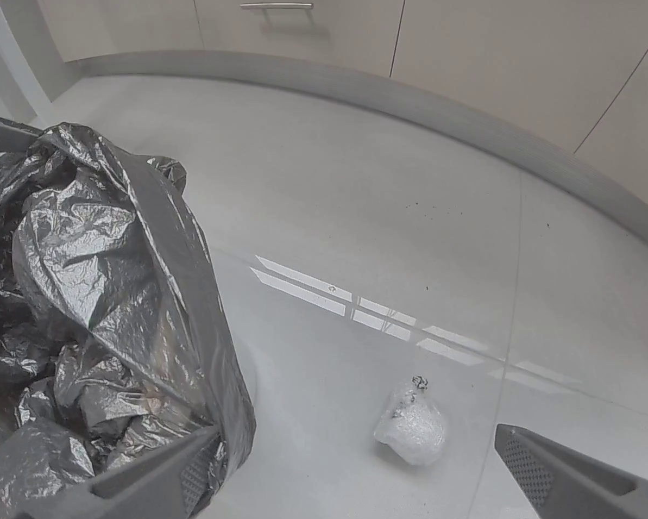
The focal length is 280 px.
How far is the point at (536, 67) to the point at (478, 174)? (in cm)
23.2 centimeters

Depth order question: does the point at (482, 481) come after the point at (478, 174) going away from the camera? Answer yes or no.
No

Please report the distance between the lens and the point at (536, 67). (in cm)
33.5 centimeters

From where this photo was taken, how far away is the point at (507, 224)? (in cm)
44.9 centimeters

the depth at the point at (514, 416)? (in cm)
29.0 centimeters

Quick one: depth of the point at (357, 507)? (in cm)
24.7 centimeters

